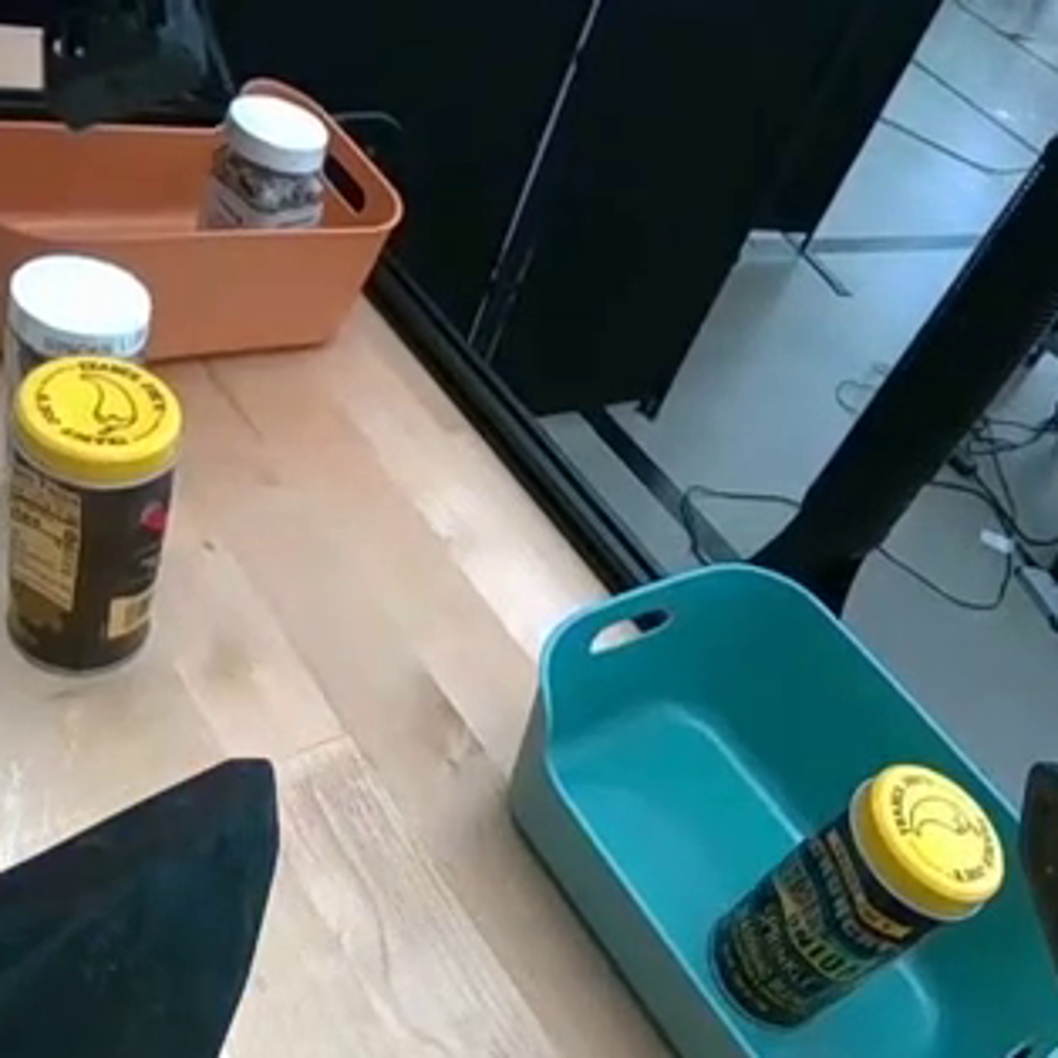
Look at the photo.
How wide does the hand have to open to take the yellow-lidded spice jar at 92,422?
Roughly 1.9 inches
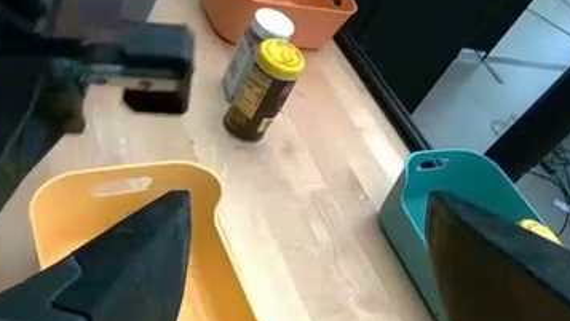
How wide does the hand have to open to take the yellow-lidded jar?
Roughly 1.8 inches
